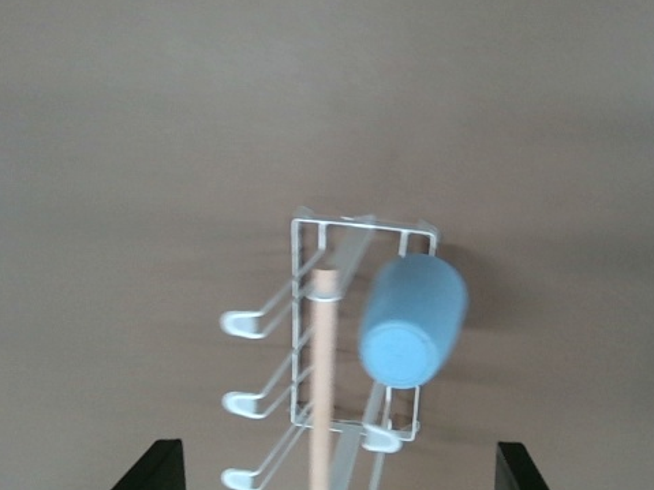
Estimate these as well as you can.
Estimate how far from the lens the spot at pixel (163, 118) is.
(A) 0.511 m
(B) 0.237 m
(A) 0.511 m

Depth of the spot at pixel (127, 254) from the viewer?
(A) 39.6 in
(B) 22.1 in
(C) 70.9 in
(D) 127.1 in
(B) 22.1 in

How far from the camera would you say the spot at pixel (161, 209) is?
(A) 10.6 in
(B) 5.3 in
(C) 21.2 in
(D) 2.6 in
(C) 21.2 in

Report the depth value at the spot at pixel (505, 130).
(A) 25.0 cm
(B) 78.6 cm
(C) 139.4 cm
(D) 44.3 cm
(D) 44.3 cm

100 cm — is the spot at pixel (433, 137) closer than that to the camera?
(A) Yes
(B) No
(A) Yes

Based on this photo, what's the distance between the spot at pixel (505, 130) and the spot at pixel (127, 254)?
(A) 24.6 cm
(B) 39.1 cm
(B) 39.1 cm

